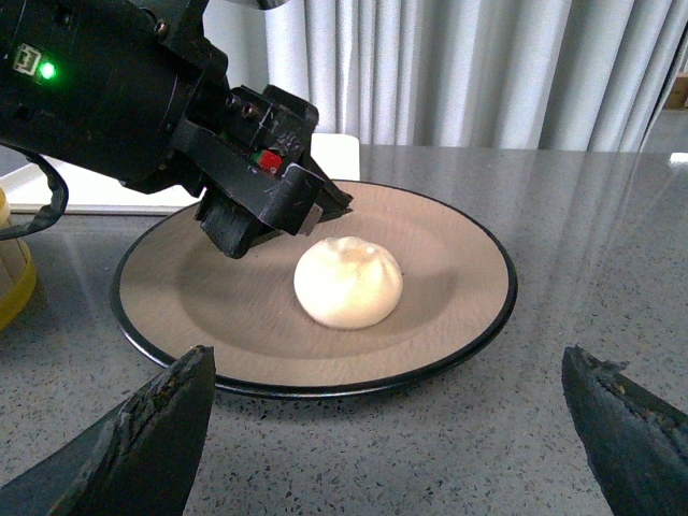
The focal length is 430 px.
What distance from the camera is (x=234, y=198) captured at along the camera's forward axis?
0.544ft

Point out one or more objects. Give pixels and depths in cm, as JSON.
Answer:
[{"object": "cream-white bun", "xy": [348, 282], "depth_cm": 21.0}, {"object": "black-rimmed plate", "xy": [452, 268], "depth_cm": 26.1}]

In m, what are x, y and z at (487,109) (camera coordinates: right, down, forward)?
(0.213, -0.230, 0.633)

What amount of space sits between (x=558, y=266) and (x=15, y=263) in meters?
0.39

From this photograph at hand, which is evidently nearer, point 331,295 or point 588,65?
point 331,295

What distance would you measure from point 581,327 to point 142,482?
27.1 cm

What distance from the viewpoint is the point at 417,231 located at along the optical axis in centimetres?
29.9

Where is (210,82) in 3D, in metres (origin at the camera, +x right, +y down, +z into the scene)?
(-0.054, -0.072, 0.170)

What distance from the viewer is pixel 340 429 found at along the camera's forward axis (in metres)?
0.20

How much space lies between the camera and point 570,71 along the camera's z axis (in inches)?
23.29

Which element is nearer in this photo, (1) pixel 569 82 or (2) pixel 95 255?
(2) pixel 95 255

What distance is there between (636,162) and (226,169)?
0.62 m

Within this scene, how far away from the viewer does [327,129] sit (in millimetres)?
630

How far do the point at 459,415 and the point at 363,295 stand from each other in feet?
0.24

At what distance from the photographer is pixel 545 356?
0.24 metres

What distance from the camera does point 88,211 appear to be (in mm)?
397

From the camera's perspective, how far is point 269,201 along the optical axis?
0.16 m

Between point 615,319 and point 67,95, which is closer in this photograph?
point 67,95
